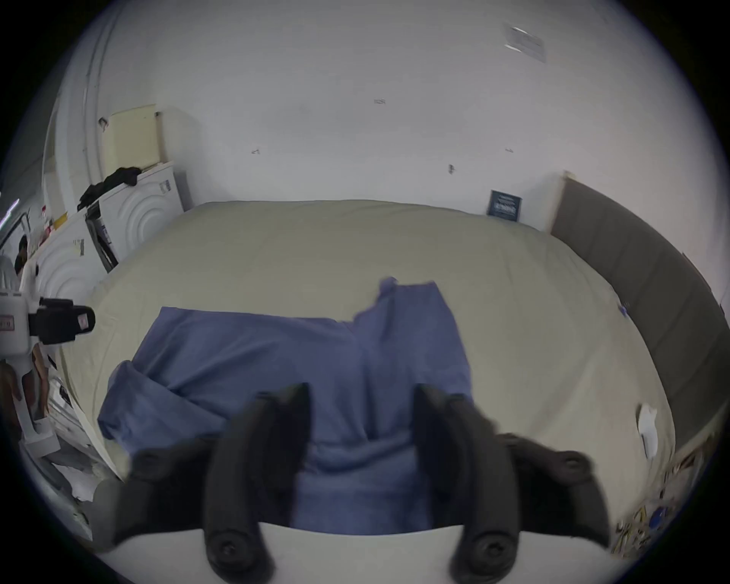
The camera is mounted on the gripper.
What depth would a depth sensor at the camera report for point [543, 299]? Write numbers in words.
four hundred twelve millimetres
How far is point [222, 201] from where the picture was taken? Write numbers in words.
one thousand eighty-five millimetres
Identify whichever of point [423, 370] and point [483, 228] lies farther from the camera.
point [483, 228]
